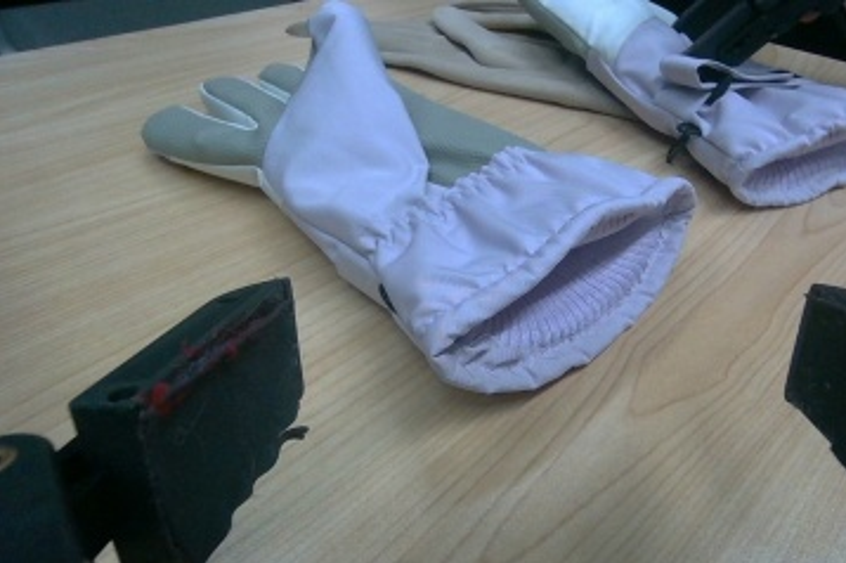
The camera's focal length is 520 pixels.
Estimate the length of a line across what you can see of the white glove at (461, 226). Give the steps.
True size ≈ 15.5 cm
Edge pixels: (275, 128), (634, 318)
Size in pixels = √((634 - 275)² + (318 - 128)²) = 406 px
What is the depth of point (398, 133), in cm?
19.5
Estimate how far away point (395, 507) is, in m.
0.13
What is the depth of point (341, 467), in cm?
13.4
